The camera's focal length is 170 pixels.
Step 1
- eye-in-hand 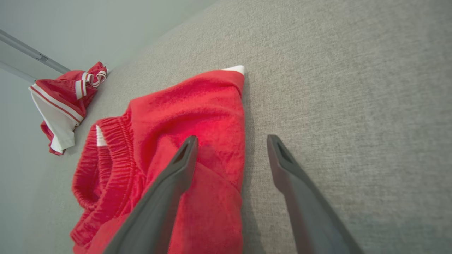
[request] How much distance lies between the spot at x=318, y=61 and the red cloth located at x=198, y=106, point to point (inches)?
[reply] 3.6 in
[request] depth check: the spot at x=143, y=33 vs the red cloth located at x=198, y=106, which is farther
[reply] the spot at x=143, y=33
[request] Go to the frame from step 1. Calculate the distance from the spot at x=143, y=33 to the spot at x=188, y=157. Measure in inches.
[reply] 26.3 in
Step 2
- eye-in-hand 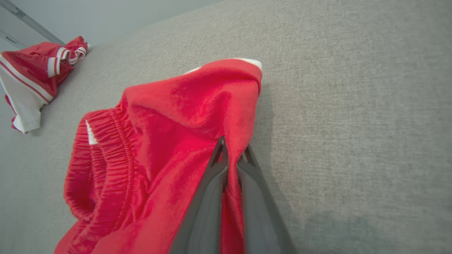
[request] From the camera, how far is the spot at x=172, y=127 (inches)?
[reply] 5.2 in
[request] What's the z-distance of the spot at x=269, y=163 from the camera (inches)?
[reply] 4.5 in
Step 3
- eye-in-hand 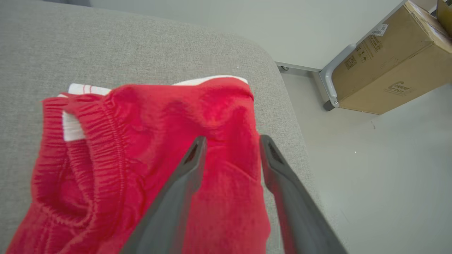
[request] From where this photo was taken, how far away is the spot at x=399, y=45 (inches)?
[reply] 22.5 in
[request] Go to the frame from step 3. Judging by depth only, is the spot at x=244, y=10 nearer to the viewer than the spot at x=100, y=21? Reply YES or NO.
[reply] NO
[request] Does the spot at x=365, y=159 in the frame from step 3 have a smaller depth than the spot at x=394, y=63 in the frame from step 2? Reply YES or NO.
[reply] NO
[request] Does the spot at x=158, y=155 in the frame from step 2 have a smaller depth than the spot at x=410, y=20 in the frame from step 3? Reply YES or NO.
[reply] YES
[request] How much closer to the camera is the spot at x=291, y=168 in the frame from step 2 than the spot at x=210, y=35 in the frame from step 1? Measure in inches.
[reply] 4.1 in
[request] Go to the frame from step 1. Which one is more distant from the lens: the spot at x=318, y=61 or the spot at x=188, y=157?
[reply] the spot at x=318, y=61
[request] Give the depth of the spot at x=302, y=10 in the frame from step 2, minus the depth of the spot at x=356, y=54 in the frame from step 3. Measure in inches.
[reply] -21.3 in
